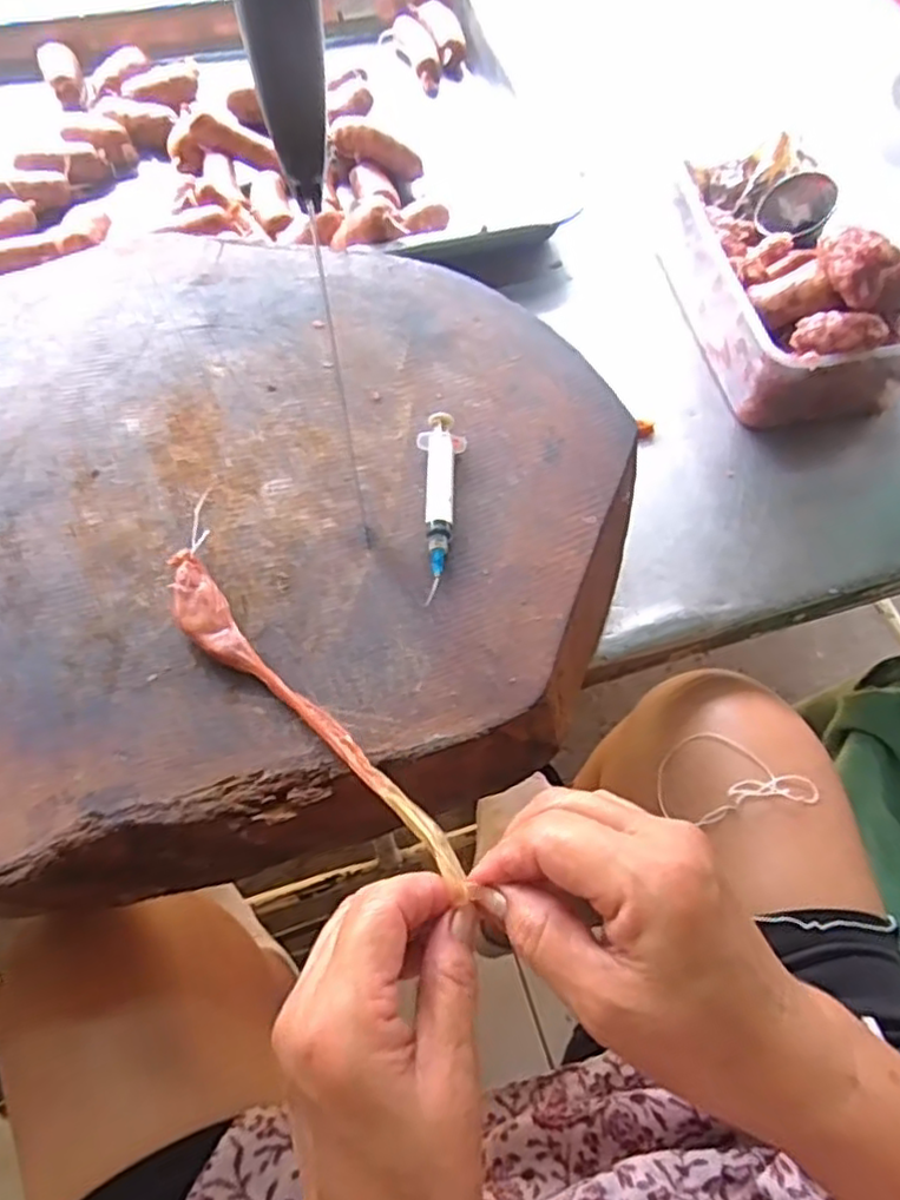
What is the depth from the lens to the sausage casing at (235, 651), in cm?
32.3
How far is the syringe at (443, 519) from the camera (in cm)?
38.8
